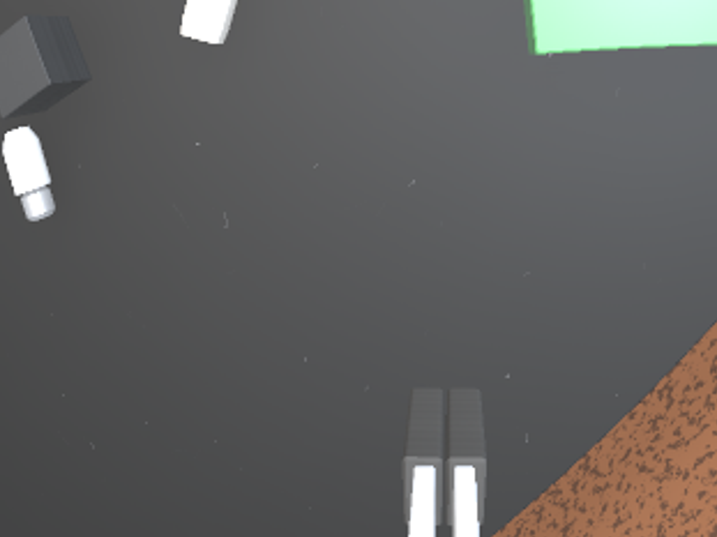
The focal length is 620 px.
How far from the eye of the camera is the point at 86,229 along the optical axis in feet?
0.90

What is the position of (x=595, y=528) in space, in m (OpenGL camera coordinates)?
(0.114, -0.132, -0.273)

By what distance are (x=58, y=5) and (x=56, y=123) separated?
0.176 ft

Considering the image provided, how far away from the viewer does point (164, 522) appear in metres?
0.33

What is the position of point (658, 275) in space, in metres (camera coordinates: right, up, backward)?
(0.124, -0.004, -0.236)

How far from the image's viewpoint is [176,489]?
0.32 meters

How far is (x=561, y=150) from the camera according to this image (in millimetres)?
227

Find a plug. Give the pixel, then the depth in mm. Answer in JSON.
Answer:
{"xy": [28, 171], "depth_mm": 253}

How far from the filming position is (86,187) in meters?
0.27

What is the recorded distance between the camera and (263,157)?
248mm

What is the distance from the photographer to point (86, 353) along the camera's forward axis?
0.30 metres

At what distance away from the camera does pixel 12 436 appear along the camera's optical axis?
0.34m
